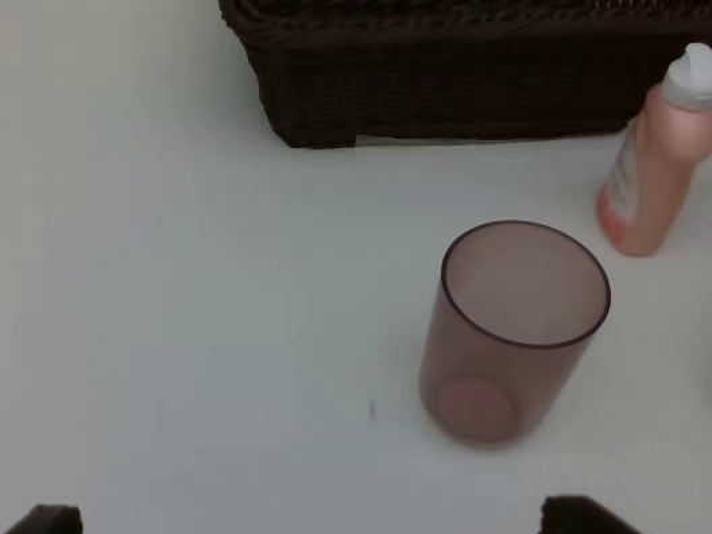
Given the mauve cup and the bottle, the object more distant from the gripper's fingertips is the bottle.
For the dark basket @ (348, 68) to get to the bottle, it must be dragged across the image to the right.
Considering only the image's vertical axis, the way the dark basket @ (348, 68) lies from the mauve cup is up.
